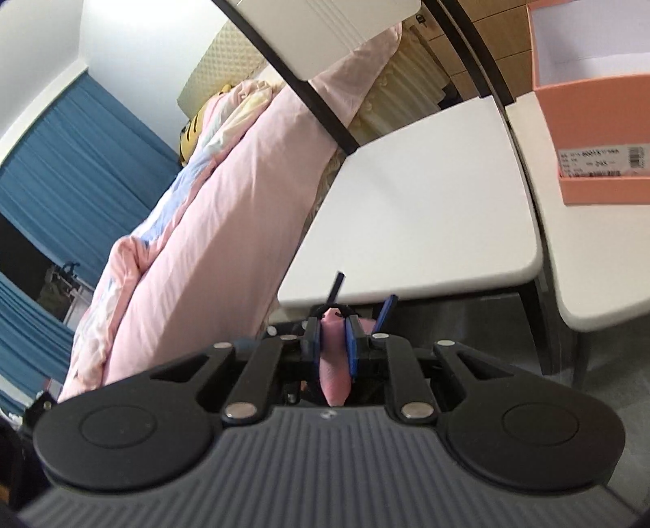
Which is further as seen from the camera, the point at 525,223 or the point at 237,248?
the point at 237,248

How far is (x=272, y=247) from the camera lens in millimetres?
534

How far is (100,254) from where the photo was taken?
7.570 ft

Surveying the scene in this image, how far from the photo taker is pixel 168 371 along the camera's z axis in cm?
6.8

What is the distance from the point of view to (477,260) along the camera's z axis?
0.26 m

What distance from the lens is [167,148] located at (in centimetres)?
279.4

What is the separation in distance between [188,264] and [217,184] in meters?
0.17

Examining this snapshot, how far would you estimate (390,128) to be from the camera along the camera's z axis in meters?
0.76

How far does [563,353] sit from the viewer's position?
1.430ft

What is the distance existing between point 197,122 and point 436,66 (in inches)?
63.46

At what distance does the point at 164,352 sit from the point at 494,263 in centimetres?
46.9

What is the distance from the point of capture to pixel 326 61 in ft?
1.61

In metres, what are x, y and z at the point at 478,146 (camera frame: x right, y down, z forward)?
(0.202, -0.143, 0.357)

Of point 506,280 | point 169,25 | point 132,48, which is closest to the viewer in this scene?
point 506,280

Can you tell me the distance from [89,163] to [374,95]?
2.98 m

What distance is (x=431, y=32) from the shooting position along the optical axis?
27.91 inches

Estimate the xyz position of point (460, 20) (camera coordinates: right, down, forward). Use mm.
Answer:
(188, -335, 309)

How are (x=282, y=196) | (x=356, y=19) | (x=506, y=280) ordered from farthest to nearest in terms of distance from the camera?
(x=282, y=196), (x=356, y=19), (x=506, y=280)

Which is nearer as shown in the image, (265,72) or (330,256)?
(330,256)

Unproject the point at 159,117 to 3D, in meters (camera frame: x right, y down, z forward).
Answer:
(-1.650, -1.305, 2.383)

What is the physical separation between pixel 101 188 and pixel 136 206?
1.454 feet

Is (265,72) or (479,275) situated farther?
(265,72)

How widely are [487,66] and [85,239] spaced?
3.20m
